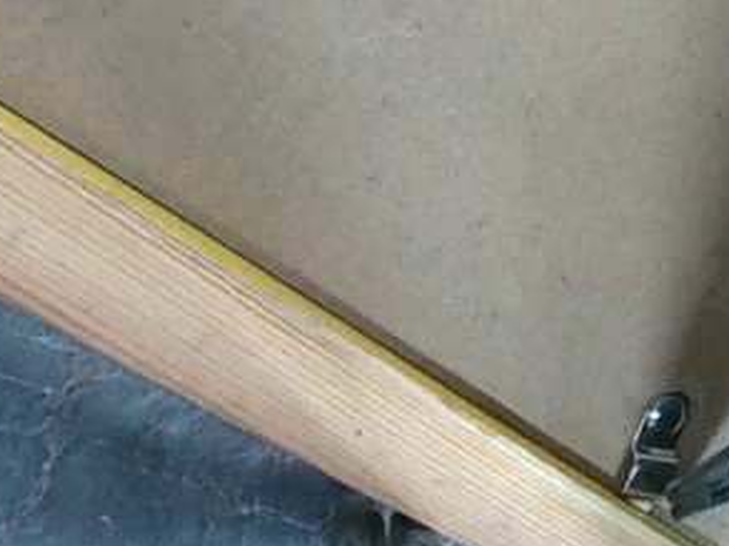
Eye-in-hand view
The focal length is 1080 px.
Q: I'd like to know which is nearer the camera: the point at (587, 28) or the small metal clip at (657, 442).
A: It looks like the point at (587, 28) is nearer.
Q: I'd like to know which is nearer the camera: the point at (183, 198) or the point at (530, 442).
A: It looks like the point at (183, 198) is nearer.
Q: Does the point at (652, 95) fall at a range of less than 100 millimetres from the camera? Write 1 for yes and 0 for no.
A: 0
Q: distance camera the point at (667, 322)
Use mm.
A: Its depth is about 143 millimetres.
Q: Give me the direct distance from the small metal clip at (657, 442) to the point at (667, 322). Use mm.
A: My estimate is 18 millimetres.
